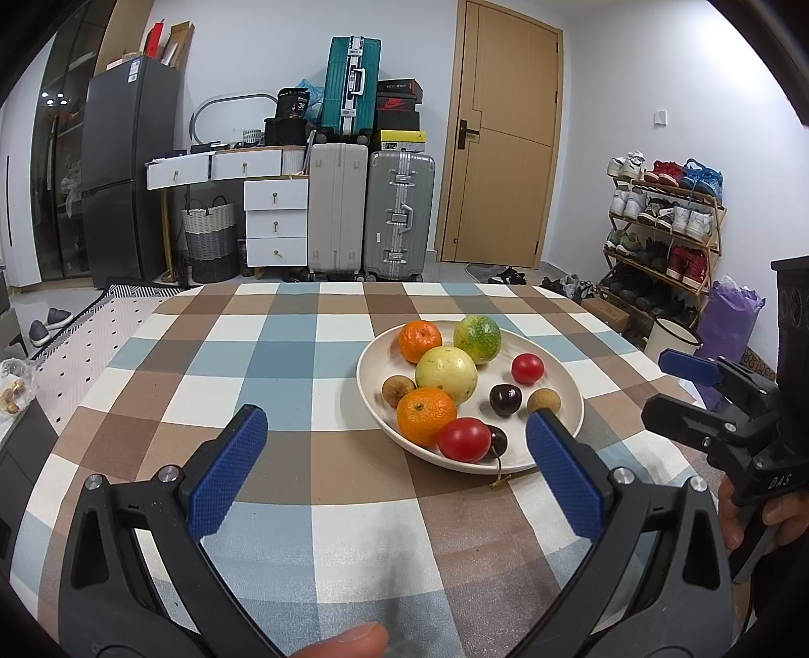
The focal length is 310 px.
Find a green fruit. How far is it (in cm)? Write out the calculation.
Pixel: (477, 332)
Endpoints: (460, 322), (498, 354)
Apparent size = sqrt((498 - 460)^2 + (354 - 322)^2) = 50 px
Actual size: about 6.0 cm
Distance = focal length * actual size / apparent size = 310 * 6.0 / 50 = 37.2 cm
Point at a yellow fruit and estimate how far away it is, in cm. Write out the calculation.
Pixel: (446, 374)
Endpoints: (420, 358), (476, 386)
Apparent size = sqrt((476 - 420)^2 + (386 - 358)^2) = 63 px
Actual size: about 6.0 cm
Distance = focal length * actual size / apparent size = 310 * 6.0 / 63 = 29.5 cm
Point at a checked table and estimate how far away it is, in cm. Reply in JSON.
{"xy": [253, 355], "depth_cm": 36.1}
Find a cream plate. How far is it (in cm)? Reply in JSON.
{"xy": [569, 393], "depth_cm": 30.6}
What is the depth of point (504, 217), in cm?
252.9
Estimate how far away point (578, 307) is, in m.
0.607
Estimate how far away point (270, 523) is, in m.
0.176
